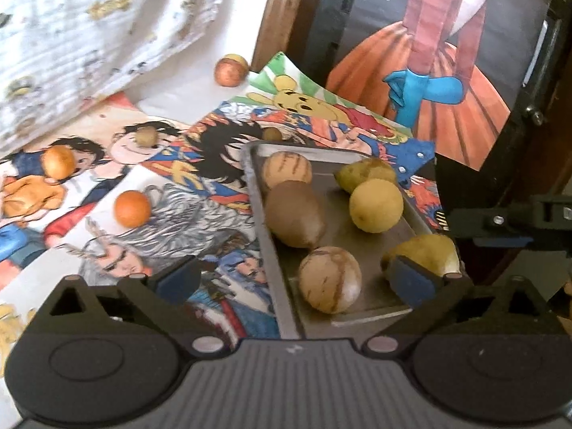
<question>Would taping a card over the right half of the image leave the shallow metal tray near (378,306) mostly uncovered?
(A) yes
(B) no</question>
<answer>B</answer>
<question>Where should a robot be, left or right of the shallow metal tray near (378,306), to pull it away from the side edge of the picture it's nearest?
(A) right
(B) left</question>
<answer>B</answer>
